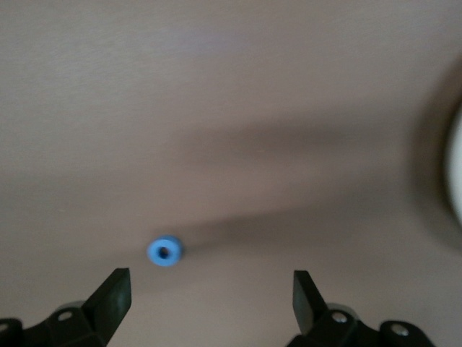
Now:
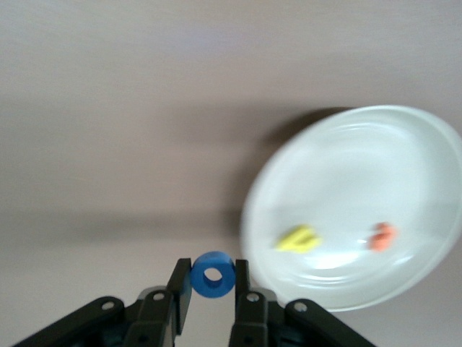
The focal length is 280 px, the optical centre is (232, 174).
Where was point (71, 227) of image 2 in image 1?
[255, 205]
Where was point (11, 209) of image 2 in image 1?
[198, 194]
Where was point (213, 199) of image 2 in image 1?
[398, 151]
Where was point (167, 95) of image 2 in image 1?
[346, 44]
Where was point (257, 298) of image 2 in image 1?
on the gripper
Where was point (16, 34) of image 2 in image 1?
[205, 12]
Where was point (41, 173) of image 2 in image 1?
[226, 150]
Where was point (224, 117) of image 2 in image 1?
[406, 55]
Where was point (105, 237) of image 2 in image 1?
[287, 212]
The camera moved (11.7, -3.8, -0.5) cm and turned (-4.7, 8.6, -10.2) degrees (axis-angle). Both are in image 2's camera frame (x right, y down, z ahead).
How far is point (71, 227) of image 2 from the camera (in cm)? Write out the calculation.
Same point in image 1: (255, 205)
Lens distortion: small
Corrected for the turn = (255, 205) rotated by (4.7, -8.6, 10.2) degrees = (209, 182)
Disparity in x = 209 - 71 = 138 px
Pixels from centre = 209 - 232 = -23 px
Depth = (focal length * move right - pixels from centre * move ahead) / disparity = (280 * 11.7 - (-23) * (-0.5)) / 138 = (3276 - 11.5) / 138 = 3264.5 / 138 = 23.7 cm
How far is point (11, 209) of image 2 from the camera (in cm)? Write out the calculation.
Same point in image 1: (198, 194)
Lens distortion: small
Corrected for the turn = (198, 194) rotated by (4.7, -8.6, 10.2) degrees = (153, 161)
Disparity in x = 153 - 11 = 142 px
Pixels from centre = 153 - 232 = -79 px
Depth = (focal length * move right - pixels from centre * move ahead) / disparity = (280 * 11.7 - (-79) * (-0.5)) / 142 = (3276 - 39.5) / 142 = 3236.5 / 142 = 22.8 cm
